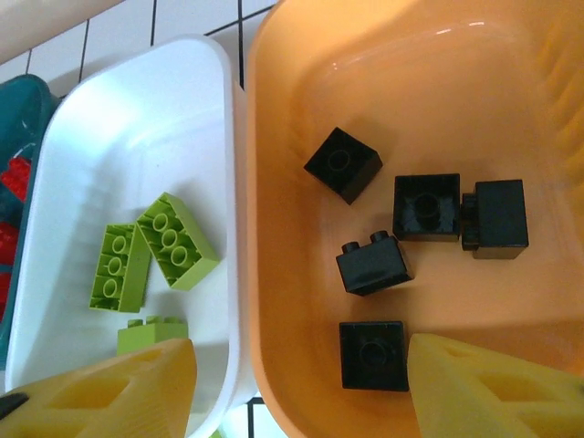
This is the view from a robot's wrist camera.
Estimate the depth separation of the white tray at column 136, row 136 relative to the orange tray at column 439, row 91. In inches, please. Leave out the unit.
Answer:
3.5
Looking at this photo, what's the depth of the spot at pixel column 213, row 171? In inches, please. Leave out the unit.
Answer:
10.8
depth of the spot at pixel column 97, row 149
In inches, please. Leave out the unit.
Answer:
11.6
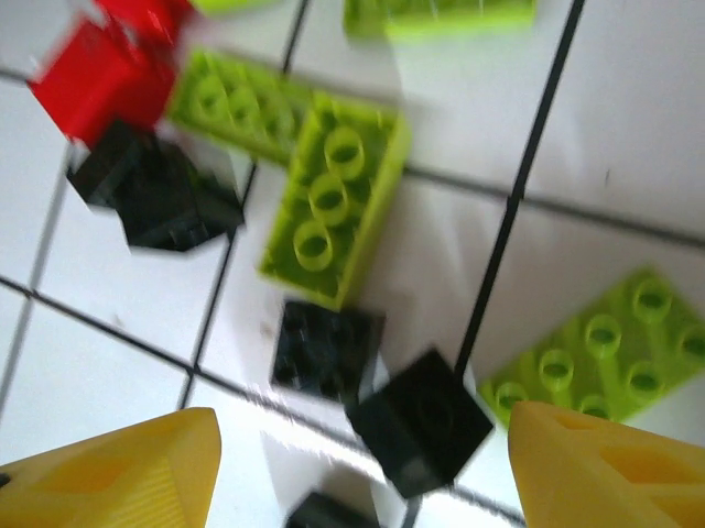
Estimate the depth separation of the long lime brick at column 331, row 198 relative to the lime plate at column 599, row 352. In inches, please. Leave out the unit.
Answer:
0.8
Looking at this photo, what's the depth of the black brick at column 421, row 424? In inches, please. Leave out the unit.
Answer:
4.8
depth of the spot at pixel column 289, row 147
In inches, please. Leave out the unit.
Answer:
6.3
